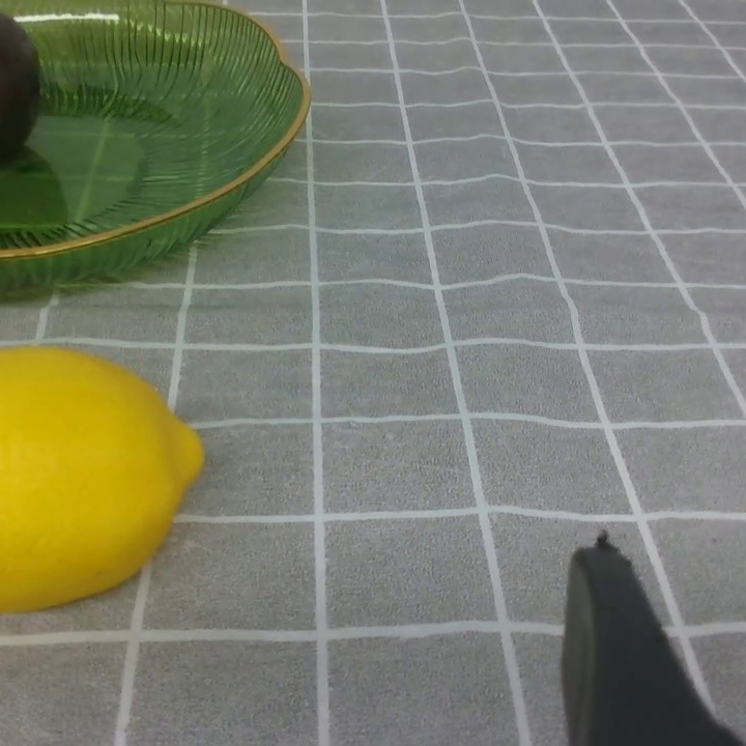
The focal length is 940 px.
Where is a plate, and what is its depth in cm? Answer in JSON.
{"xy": [175, 96], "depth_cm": 44.8}
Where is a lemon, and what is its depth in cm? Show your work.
Pixel: (4, 478)
Endpoints: (9, 348), (9, 611)
Apparent span = 611 - 348 = 263 px
True span ~ 6.4 cm
Distance = focal length * true span / apparent span = 940 * 6.4 / 263 = 22.9 cm
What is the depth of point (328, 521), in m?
0.269
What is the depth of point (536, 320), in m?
0.341
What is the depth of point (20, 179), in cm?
40.5
